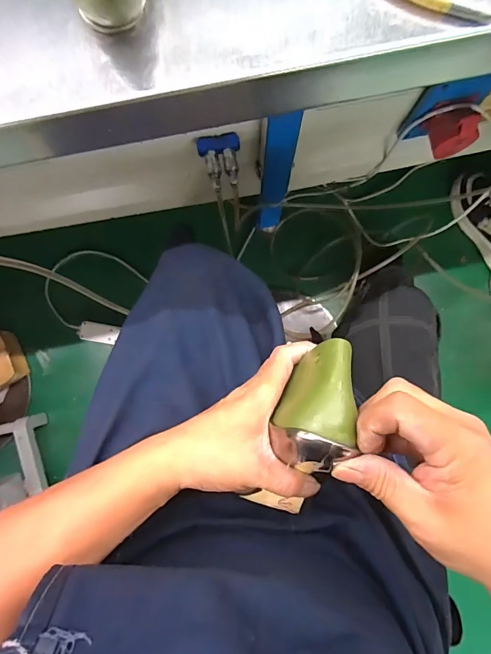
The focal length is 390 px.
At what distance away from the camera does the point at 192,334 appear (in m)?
0.458

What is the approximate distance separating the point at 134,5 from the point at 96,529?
1.191 ft

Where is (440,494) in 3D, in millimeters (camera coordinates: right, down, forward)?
(111, 95, 220)

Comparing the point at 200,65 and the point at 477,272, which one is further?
the point at 477,272

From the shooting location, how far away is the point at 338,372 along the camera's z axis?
0.269 meters

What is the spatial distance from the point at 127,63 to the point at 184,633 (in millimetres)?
358

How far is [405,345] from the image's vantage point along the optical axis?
1.525ft

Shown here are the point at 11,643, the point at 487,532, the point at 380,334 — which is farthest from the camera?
the point at 380,334

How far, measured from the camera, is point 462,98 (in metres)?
0.600

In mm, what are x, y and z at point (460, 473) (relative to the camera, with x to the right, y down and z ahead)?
(118, 80, 212)

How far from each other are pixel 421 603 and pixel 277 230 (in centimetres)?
80.3

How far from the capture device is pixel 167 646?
182 mm

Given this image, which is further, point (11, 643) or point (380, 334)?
point (380, 334)

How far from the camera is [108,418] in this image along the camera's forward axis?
1.353ft

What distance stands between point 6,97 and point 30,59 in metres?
0.036

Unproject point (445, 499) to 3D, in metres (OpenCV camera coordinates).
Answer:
(0.112, 0.097, 0.218)

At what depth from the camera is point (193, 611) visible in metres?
0.200

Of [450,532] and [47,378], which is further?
[47,378]

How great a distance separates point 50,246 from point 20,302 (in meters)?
0.298

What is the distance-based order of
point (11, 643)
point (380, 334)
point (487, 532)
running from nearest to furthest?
1. point (11, 643)
2. point (487, 532)
3. point (380, 334)

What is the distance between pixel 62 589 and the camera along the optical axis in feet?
0.640

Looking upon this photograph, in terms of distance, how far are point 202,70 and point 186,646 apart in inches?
13.73

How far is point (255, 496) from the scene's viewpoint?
0.347 meters
